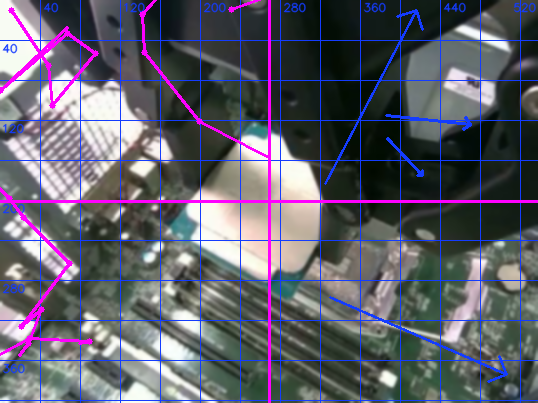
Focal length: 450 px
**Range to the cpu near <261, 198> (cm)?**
14.3 centimetres

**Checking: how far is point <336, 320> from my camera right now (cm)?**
29.7 centimetres

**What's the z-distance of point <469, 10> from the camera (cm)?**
5.8 centimetres

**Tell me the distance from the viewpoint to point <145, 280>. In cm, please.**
31.3 centimetres

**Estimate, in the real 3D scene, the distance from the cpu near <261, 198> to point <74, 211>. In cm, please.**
20.4 centimetres

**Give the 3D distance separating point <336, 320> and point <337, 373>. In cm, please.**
3.3 centimetres

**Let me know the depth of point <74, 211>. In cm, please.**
30.3 centimetres

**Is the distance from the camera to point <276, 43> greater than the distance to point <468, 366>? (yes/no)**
no

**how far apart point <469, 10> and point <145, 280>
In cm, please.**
29.0 centimetres

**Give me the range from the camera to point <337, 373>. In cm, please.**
27.9 centimetres

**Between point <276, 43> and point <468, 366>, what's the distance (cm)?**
28.1 centimetres

